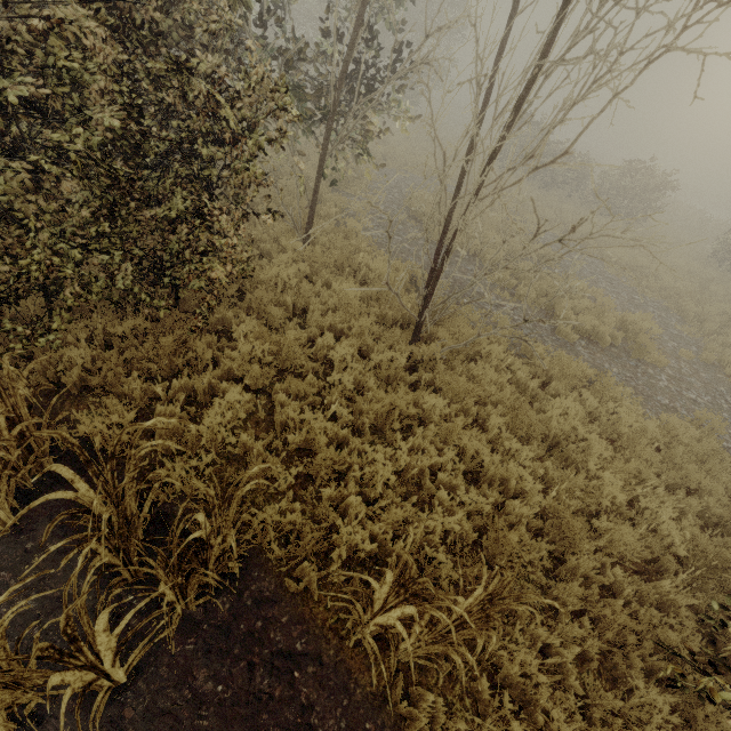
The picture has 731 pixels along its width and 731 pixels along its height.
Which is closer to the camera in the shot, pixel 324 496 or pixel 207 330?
pixel 324 496

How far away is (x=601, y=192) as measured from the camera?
21.3 meters

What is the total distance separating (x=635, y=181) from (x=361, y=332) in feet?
78.1

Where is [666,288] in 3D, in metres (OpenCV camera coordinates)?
(12.10, -3.10, 14.70)

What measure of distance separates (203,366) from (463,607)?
419 cm

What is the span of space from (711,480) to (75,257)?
979cm

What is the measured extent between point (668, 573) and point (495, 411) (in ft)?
9.81

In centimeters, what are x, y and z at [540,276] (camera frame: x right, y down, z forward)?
(562, -284, 1171)

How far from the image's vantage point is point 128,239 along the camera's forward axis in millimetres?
4871

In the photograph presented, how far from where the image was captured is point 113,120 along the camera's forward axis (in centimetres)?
294

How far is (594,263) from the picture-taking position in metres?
15.2

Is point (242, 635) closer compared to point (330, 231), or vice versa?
point (242, 635)

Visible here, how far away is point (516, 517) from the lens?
472 cm

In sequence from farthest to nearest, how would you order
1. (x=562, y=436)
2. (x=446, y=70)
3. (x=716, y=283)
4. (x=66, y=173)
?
1. (x=446, y=70)
2. (x=716, y=283)
3. (x=562, y=436)
4. (x=66, y=173)

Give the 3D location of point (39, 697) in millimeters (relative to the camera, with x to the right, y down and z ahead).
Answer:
(-2396, 2438, 2686)

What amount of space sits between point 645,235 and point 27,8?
976 inches

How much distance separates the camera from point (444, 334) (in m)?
6.91

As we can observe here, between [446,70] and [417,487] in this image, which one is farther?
[446,70]

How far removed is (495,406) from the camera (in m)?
6.48

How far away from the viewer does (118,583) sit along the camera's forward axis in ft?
9.93

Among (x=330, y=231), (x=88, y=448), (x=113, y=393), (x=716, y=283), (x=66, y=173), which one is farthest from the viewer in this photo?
(x=716, y=283)

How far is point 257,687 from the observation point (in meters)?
3.07

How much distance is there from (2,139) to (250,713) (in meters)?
5.30
